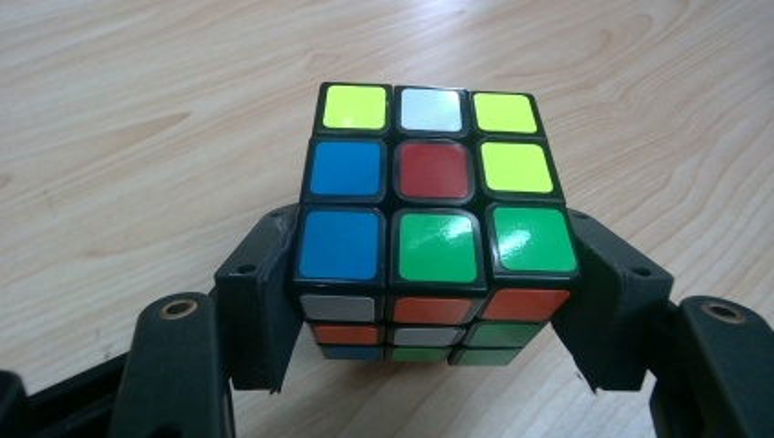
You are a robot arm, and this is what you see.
Width-wise, the scrambled puzzle cube comes in at 5.6 cm.
